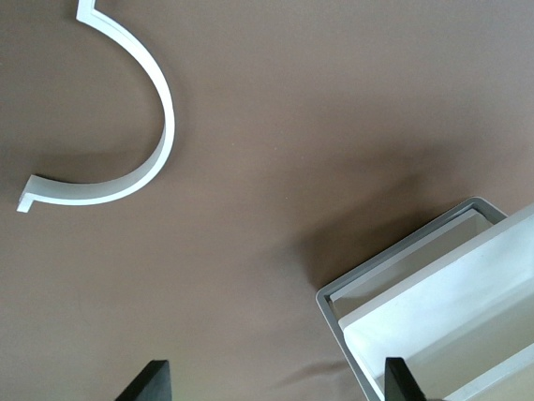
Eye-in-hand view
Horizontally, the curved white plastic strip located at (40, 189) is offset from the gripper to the left.
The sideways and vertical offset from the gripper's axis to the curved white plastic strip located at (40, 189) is 0.214 metres to the left and 0.083 metres up.
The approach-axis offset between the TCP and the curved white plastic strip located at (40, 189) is 0.151 metres.
